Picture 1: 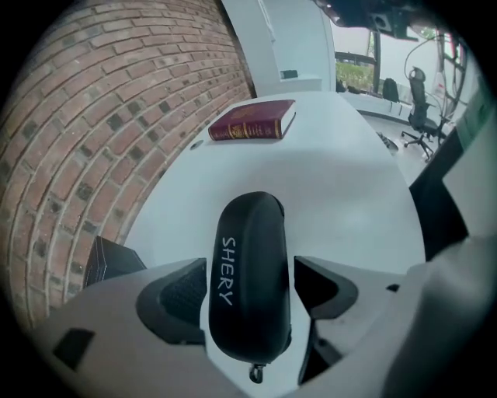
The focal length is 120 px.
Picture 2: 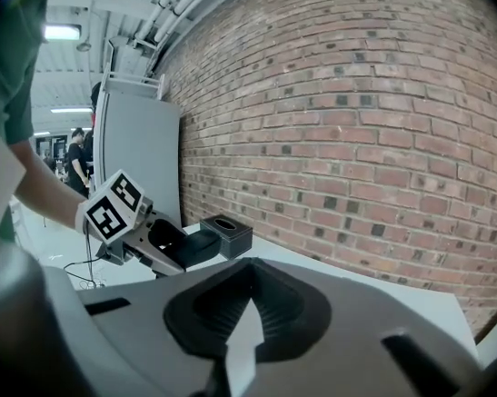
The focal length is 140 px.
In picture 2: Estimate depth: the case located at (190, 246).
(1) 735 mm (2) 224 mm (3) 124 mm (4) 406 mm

2

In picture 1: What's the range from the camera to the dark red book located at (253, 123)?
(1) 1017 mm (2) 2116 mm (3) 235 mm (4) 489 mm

3

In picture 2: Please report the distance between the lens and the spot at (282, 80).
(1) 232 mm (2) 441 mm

2

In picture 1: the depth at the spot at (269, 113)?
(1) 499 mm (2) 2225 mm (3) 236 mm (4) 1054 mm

3

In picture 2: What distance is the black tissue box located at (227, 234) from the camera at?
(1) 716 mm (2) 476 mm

2

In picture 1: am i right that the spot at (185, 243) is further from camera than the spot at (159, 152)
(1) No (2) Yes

1

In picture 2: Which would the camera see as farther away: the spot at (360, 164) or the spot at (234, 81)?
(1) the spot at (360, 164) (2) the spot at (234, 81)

2

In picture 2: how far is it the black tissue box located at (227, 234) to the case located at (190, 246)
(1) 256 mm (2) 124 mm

1

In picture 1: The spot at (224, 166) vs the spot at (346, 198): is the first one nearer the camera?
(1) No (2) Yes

1

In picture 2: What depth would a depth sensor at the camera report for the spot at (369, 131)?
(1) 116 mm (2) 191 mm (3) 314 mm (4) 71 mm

3

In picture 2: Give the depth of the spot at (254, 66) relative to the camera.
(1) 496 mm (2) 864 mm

1

